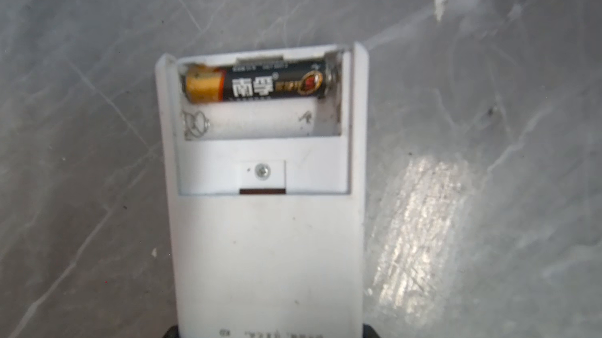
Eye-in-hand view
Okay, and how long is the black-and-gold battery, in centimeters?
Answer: Measured end to end, the black-and-gold battery is approximately 4.5cm.
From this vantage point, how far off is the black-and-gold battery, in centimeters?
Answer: The distance between the lens and the black-and-gold battery is 7.9cm.
